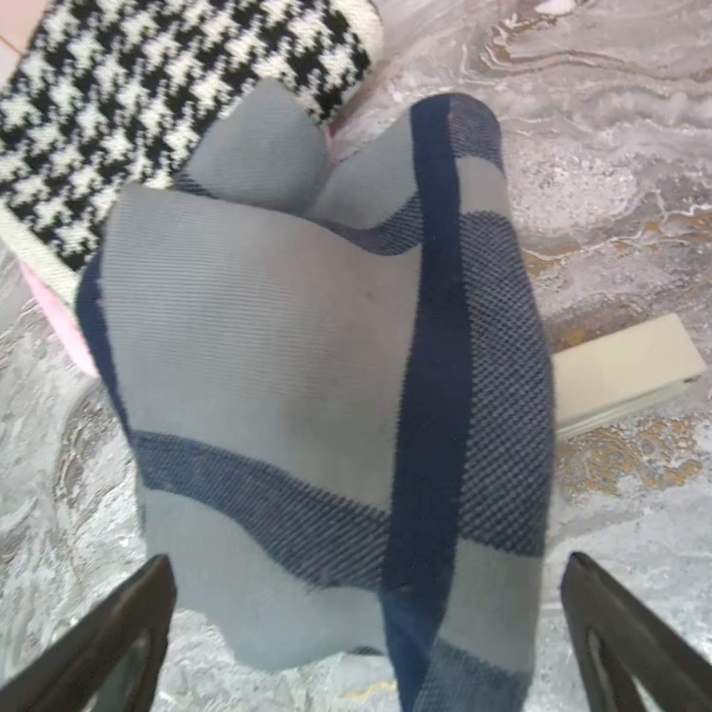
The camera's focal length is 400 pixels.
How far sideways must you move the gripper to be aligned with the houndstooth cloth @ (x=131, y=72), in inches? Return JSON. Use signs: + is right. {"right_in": -5.5}
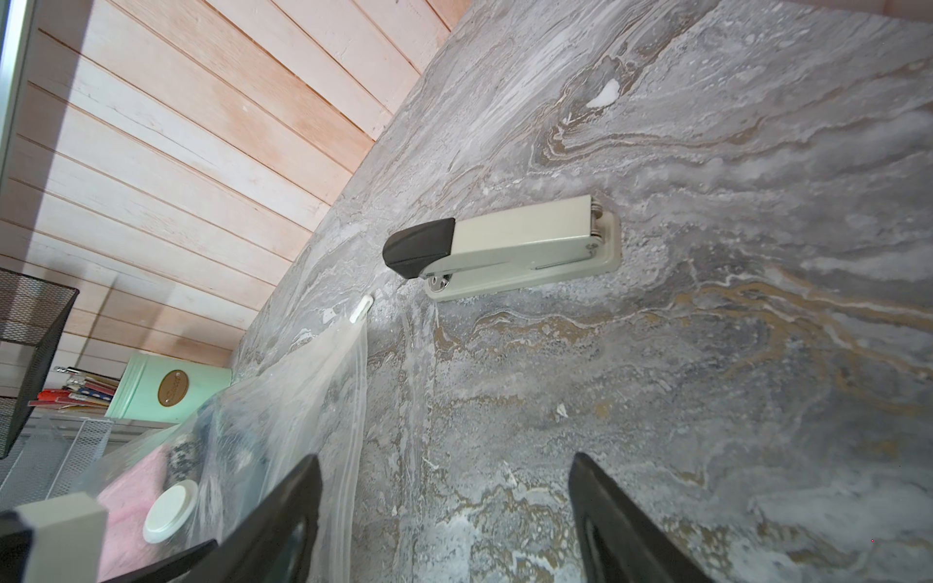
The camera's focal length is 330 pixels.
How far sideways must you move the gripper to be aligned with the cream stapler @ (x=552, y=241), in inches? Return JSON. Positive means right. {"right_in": 2.1}
